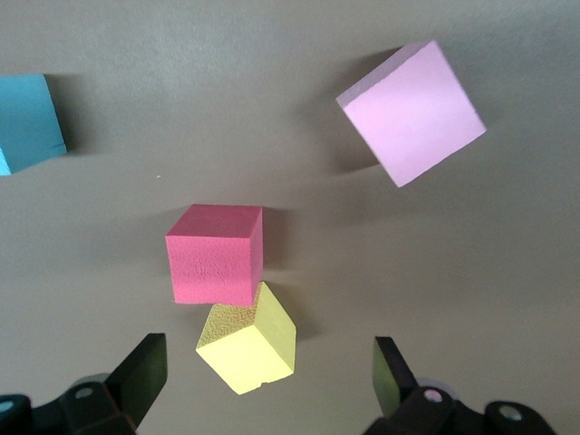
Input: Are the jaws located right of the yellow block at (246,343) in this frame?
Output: Yep
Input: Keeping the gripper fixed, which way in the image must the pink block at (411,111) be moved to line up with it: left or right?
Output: Left
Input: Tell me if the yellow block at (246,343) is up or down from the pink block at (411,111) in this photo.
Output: Down
